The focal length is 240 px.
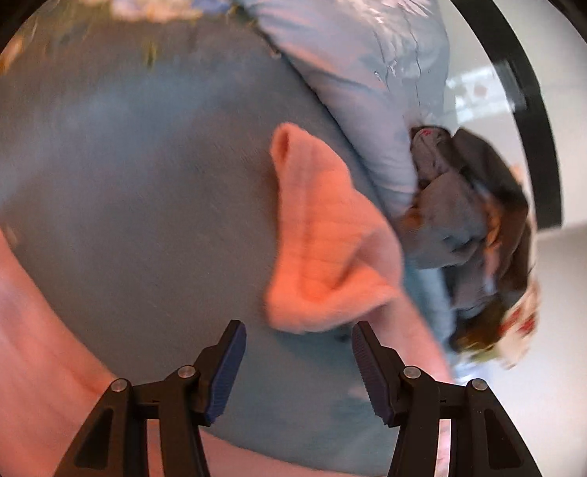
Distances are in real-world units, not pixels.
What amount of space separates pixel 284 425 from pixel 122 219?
0.168 metres

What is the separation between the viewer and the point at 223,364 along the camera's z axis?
3.00 inches

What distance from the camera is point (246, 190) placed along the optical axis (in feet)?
0.521

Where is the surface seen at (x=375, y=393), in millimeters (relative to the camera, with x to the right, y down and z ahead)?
(29, 55, 70)

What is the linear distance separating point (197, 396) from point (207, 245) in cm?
8.5

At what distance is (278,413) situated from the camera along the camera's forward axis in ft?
0.443

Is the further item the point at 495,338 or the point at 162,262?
the point at 495,338

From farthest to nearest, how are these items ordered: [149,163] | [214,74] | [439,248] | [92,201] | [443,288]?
[443,288] → [439,248] → [214,74] → [149,163] → [92,201]

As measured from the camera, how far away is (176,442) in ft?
0.128

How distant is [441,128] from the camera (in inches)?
12.43

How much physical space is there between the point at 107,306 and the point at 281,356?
11.4 centimetres

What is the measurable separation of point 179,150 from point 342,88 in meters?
0.191

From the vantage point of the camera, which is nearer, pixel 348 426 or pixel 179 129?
pixel 179 129

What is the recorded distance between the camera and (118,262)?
3.71 inches

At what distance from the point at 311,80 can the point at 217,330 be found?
0.266m

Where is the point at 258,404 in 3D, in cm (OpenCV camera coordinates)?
(-2.3, 10.6, 12.8)

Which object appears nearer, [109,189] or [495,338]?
[109,189]

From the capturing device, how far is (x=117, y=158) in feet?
0.327

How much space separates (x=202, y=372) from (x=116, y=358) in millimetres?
54

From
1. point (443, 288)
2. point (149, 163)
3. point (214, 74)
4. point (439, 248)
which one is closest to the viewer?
point (149, 163)

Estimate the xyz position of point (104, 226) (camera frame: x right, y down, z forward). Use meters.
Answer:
(-0.092, -0.008, 0.092)

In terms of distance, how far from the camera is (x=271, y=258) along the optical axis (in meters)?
0.161

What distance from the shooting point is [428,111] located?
63.7 cm
